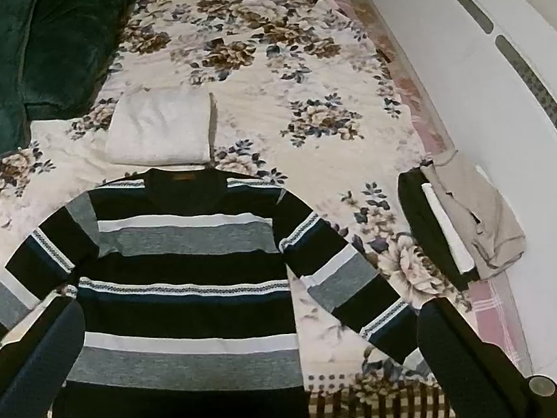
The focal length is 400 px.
Input: The dark green blanket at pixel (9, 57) or the white headboard, which one's closer?
Output: The white headboard.
Input: The floral bed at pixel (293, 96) or the folded white garment, which one's closer?
Output: The folded white garment.
Input: how far apart the floral bed and the white headboard at pixel (545, 148)
Output: 26.6 in.
Input: the folded white garment how wide
Output: 10.0 in.
